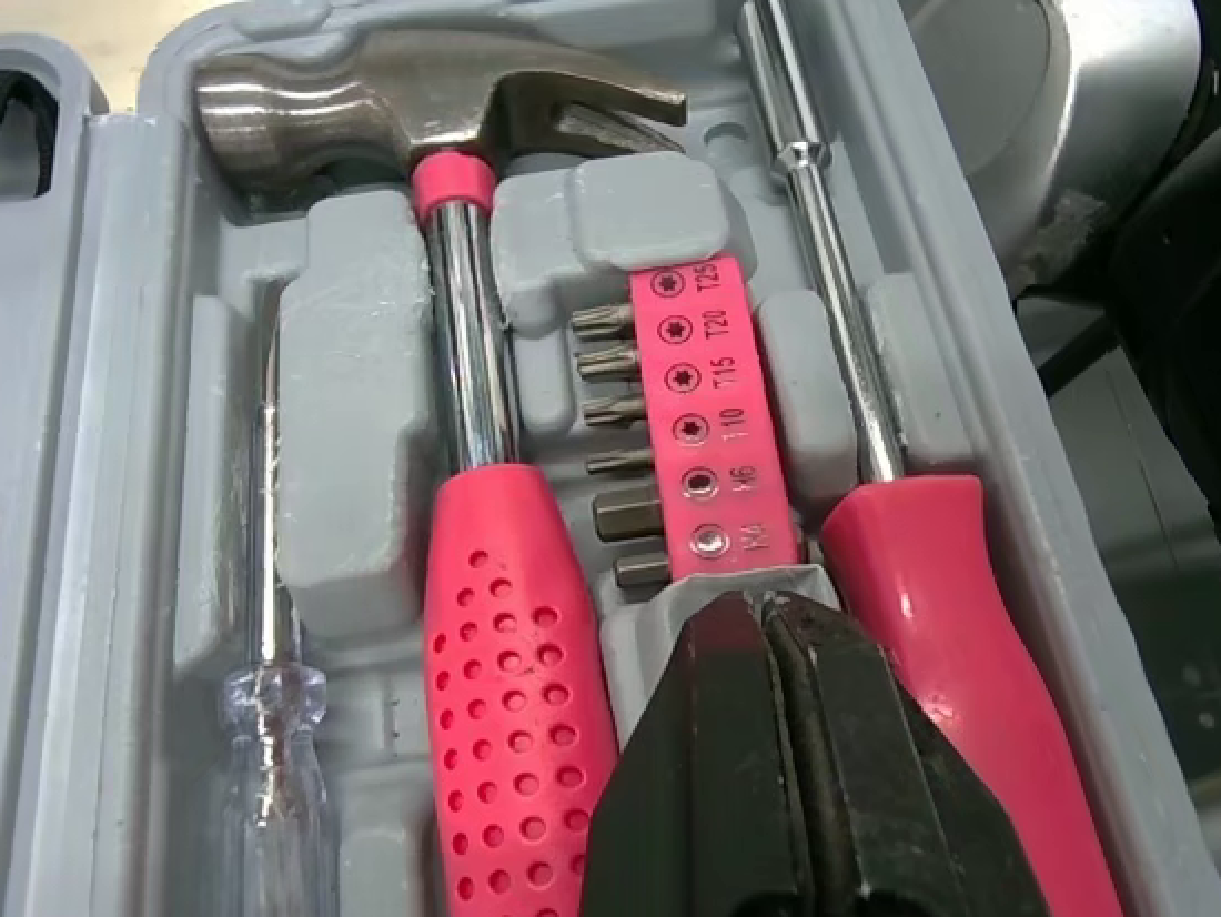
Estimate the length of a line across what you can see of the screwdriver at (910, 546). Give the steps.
Actual span ~ 1.8 cm
Edges: (836, 571), (983, 522)
Span in pixels = sqrt((983 - 836)**2 + (571 - 522)**2) = 155 px
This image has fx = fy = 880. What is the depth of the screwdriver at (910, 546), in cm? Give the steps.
Distance from the camera = focal length * actual span / span in pixels = 880 * 1.8 / 155 = 10.2 cm
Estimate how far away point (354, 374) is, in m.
0.114
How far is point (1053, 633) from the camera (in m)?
0.102
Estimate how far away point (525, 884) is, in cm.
9.1
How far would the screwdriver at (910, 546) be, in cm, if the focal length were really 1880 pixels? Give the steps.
Distance from the camera = focal length * actual span / span in pixels = 1880 * 1.8 / 155 = 21.8 cm
